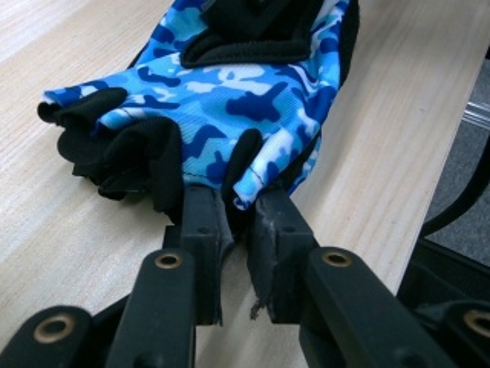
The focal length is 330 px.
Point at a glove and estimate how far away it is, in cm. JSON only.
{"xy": [205, 118], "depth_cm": 8.5}
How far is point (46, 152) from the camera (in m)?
0.13
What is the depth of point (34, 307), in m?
0.10
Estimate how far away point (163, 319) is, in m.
0.05
